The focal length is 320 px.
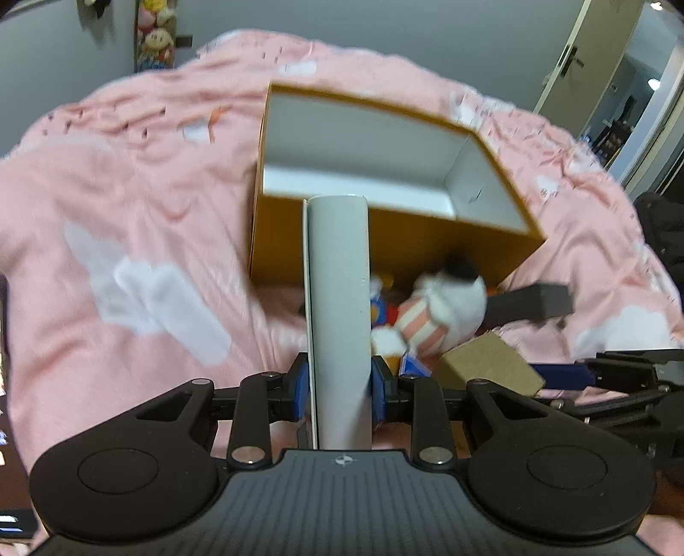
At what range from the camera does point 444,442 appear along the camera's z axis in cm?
6.4

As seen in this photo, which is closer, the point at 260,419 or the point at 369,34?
the point at 260,419

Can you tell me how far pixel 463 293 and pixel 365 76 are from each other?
52.4 cm

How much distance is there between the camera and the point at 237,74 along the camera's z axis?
0.481 meters

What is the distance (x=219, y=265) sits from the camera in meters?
0.260

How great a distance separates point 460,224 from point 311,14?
1.910 meters

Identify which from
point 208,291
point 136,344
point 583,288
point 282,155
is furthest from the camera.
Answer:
point 282,155

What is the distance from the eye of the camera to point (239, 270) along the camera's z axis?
0.864ft

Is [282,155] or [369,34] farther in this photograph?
[369,34]

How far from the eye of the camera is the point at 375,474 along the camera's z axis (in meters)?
0.056

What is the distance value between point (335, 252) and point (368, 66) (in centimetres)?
66.1

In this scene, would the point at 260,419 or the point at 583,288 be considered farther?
the point at 583,288

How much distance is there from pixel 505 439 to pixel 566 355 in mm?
251

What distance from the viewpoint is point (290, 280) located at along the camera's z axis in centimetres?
29.4

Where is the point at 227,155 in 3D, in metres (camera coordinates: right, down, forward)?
(-0.149, -0.169, 0.371)

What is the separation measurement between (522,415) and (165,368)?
17.8 cm

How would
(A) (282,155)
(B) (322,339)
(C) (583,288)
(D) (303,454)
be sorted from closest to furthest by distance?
1. (D) (303,454)
2. (B) (322,339)
3. (C) (583,288)
4. (A) (282,155)

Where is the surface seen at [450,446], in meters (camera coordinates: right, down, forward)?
(0.025, 0.036, 0.063)

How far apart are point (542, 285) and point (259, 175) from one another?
0.262 m

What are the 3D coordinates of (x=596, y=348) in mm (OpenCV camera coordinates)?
(267, 66, 252)

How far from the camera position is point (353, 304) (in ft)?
0.403

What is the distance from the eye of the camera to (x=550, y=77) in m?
1.430

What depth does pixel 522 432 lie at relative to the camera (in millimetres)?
61
